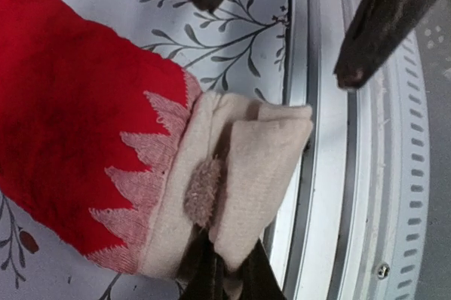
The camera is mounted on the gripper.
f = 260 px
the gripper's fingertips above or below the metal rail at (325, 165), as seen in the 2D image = below
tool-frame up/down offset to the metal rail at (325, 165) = up: 1 centimetre
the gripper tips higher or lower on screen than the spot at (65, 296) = higher
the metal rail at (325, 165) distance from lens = 12 centimetres
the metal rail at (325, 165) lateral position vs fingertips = right: 5 centimetres
